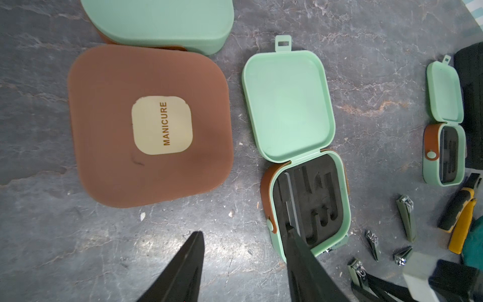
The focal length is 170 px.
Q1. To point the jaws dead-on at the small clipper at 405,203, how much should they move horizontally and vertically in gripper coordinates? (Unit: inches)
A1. right by 10.3 inches; down by 4.5 inches

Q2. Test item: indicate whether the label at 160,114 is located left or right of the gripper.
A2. left

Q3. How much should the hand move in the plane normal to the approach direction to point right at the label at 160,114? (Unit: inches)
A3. left by 2.4 inches; up by 2.0 inches

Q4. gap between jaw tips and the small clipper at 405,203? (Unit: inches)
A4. 12.6 inches

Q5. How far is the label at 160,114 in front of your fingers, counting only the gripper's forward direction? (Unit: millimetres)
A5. 58 millimetres

